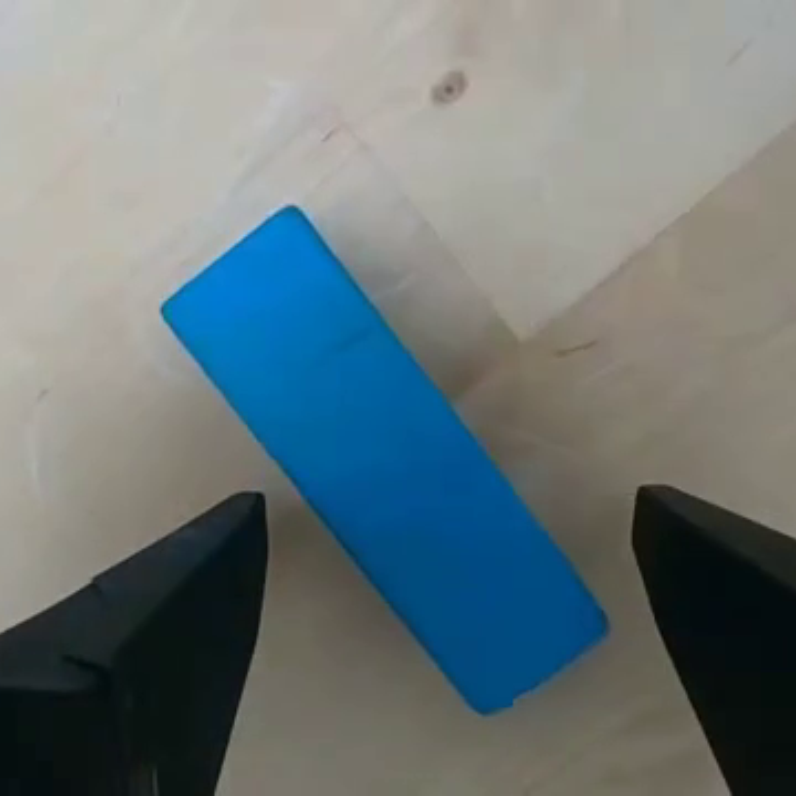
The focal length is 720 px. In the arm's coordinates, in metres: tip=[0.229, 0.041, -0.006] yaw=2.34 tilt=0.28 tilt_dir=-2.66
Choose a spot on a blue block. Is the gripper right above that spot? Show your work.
Blue block: pixel (383, 556)
Where the gripper would land: (443, 529)
Offset right in the image: about -0.010 m
Offset up in the image: about 0.000 m
Image right, in the arm's axes = (cos(yaw), sin(yaw)) = (cos(2.34), sin(2.34)) = (-0.696, 0.718)
Image up, in the arm's axes = (-sin(yaw), cos(yaw)) = (-0.718, -0.696)
Move = offset right * image right + offset up * image up = -0.010 * (-0.696, 0.718) + 0.000 * (-0.718, -0.696) = (0.007, -0.007) m
New position = tip + move = (0.229, 0.041) + (0.007, -0.007) = (0.236, 0.034) m
Length of the move = sqrt(0.007^2 + (-0.007)^2) = 0.010 m
Lined up (within 0.02 m)? 0.010 < 0.02, so yes
